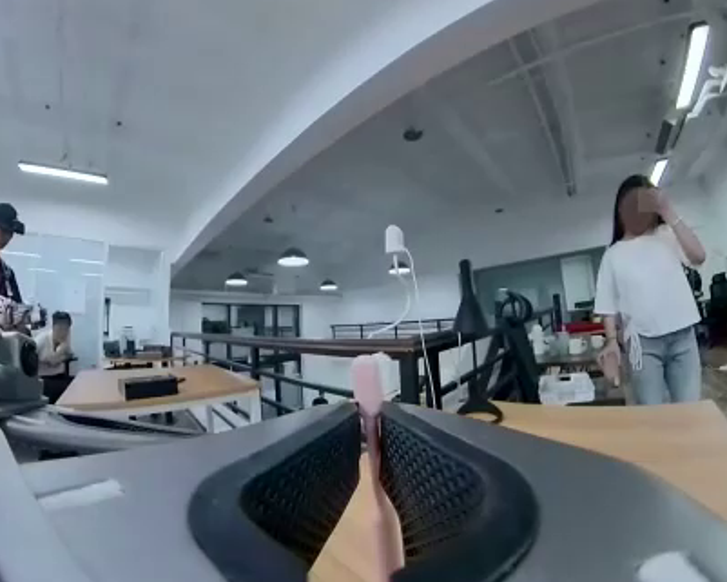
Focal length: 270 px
Less than 30 feet from the camera: is that where the surface at (213,265) is? True or false? -> true
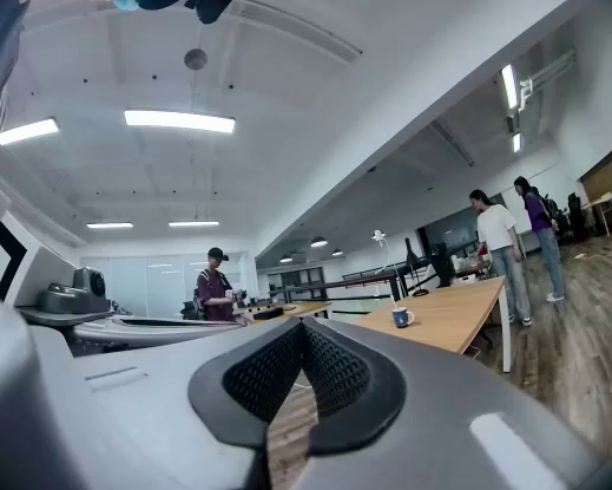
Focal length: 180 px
Less than 6 feet from the camera: is that where the surface at (228,159) is? True or false? -> false
